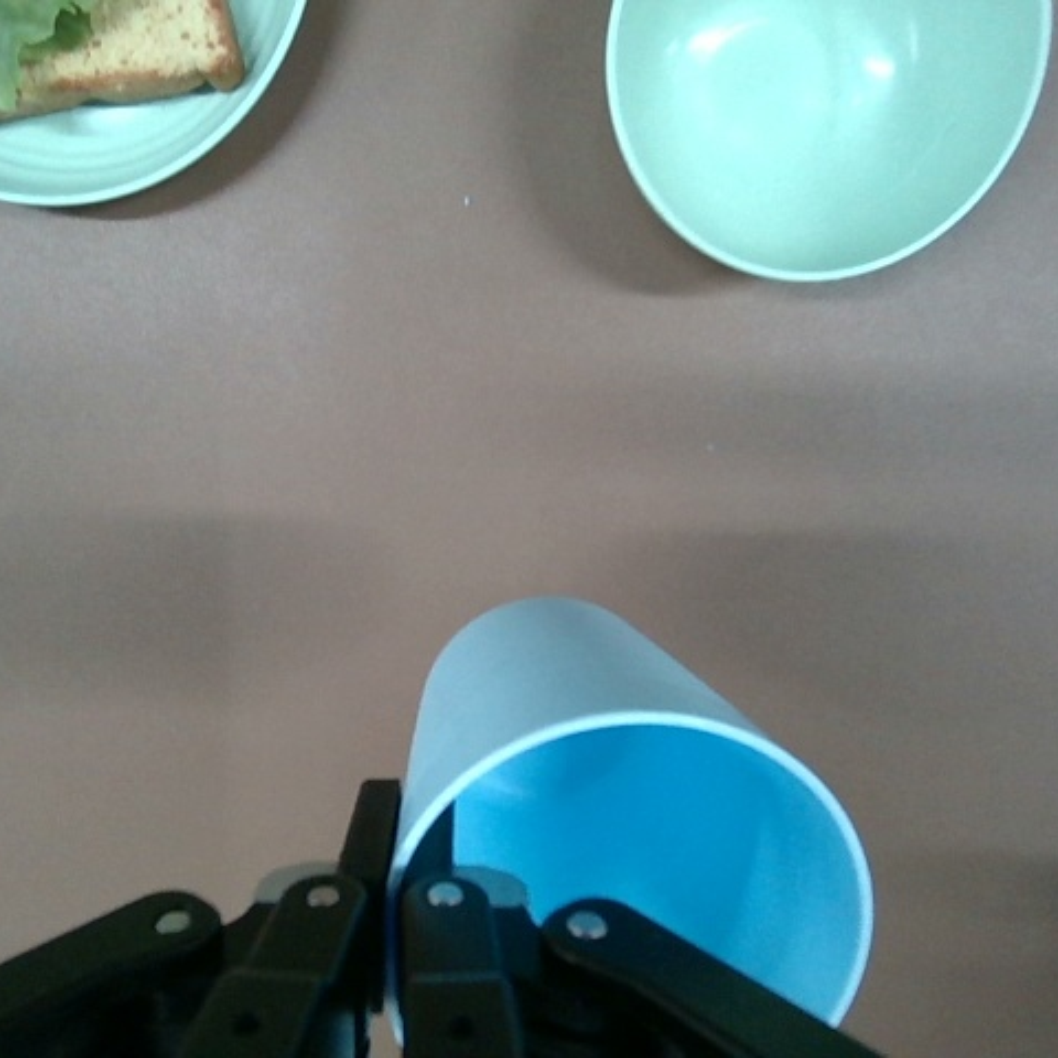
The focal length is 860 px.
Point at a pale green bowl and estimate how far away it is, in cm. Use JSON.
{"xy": [827, 133], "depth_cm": 30.5}
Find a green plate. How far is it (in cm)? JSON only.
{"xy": [166, 144], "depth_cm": 31.0}
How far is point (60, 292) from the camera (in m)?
0.332
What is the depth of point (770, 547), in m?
0.352
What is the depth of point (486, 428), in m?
0.342
